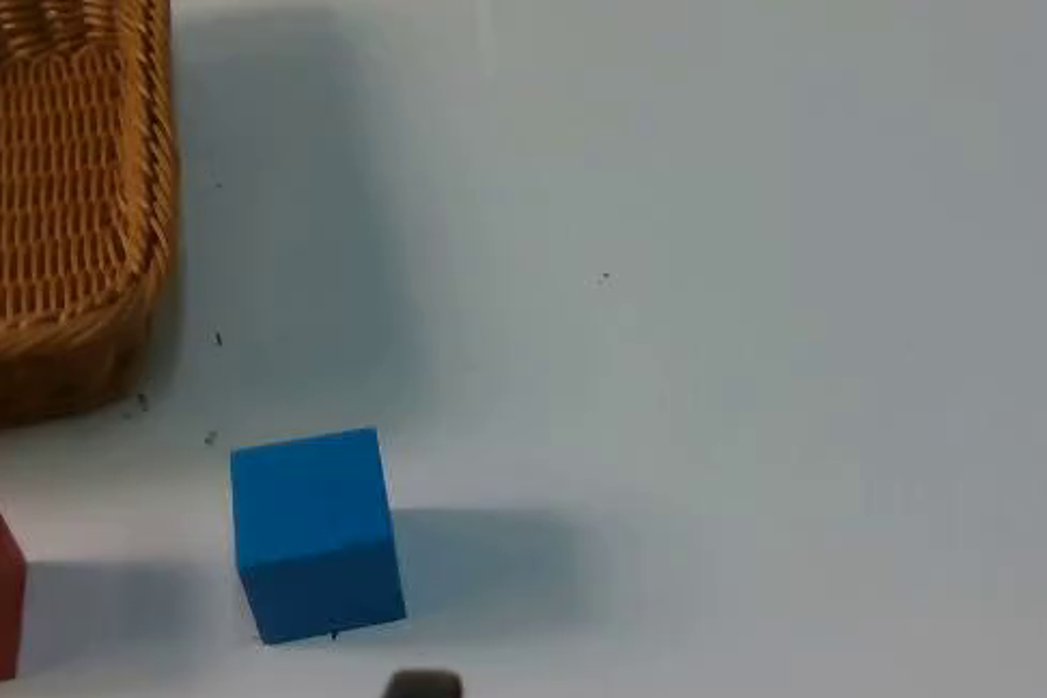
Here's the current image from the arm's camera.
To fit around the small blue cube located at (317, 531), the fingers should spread 5.0cm.
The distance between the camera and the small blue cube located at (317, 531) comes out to 42.1cm.
